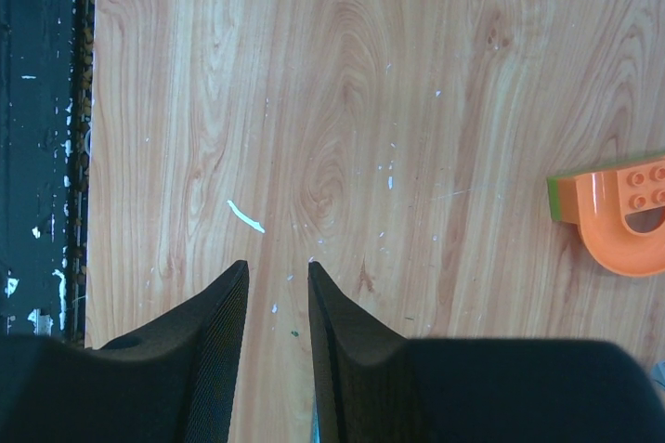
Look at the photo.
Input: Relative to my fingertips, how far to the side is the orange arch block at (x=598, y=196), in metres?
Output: My estimate is 0.216 metres right.
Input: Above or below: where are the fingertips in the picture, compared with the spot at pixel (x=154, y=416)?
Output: In the picture, the fingertips are above the spot at pixel (x=154, y=416).
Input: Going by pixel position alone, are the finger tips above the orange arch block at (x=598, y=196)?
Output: No.
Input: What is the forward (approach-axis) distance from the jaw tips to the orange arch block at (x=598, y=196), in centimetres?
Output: Around 10.6 centimetres to go.
